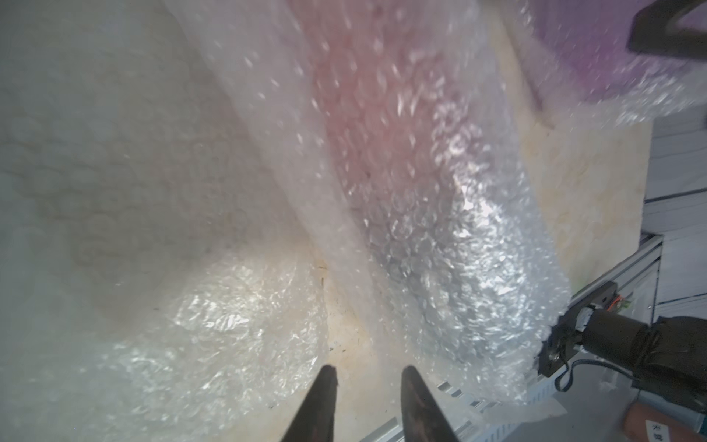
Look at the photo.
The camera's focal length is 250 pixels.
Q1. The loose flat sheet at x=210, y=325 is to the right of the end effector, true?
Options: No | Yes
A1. No

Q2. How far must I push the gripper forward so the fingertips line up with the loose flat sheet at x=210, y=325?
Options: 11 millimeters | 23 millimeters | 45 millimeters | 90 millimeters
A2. 45 millimeters

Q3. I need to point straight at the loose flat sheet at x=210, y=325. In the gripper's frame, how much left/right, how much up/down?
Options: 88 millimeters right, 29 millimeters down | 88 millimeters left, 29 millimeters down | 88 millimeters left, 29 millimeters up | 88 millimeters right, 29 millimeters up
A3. 88 millimeters left, 29 millimeters down

